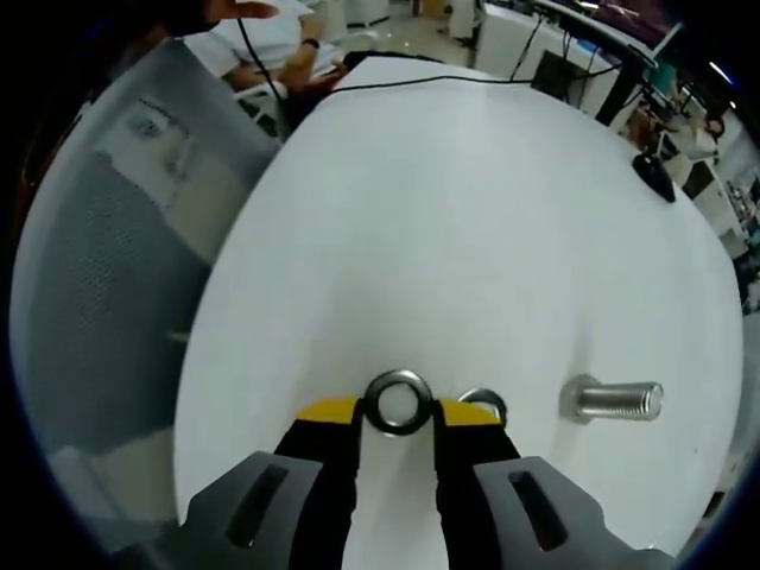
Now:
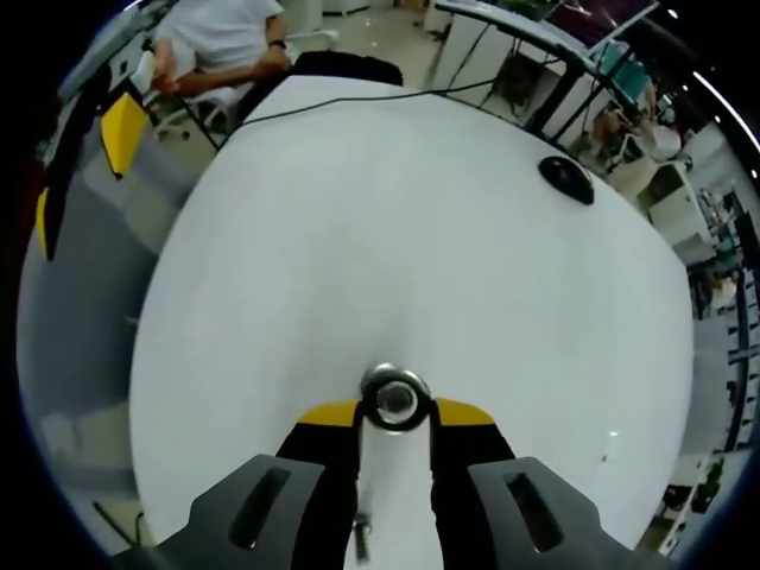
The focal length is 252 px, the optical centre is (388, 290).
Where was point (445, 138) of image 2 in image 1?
[559, 128]
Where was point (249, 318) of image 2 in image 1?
[399, 331]
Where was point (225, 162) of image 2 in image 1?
[314, 127]
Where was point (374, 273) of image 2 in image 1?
[554, 266]
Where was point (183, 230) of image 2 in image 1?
[259, 205]
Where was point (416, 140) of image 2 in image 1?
[537, 126]
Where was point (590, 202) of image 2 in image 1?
[673, 200]
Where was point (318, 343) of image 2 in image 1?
[507, 360]
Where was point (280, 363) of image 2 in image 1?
[455, 396]
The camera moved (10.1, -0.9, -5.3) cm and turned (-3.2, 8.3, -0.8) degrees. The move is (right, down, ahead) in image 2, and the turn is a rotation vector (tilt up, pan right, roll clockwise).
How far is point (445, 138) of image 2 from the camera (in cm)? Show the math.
In image 1: (559, 128)
Lens distortion: too large to triangulate
Depth by eye ~ 26.6 cm
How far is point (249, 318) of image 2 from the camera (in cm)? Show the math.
In image 1: (399, 331)
Lens distortion: too large to triangulate
Depth by eye ~ 18.5 cm
